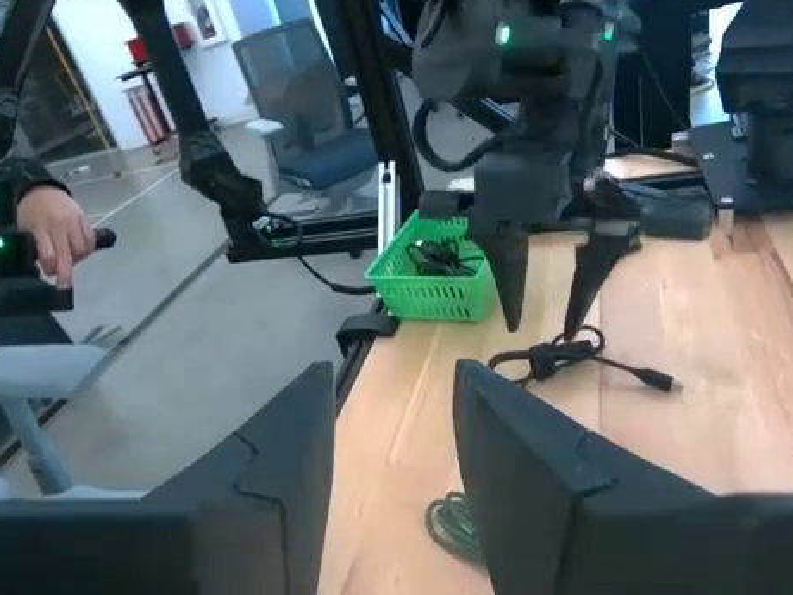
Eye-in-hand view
Laterally, the plug at (659, 383) lies away from the gripper tips by 20.5 cm to the right.
Pointing the TCP at the plug at (659, 383) means moving it in the image down.
Projected onto the approach axis, the distance from the fingertips to the plug at (659, 383) comes to 23.8 cm.
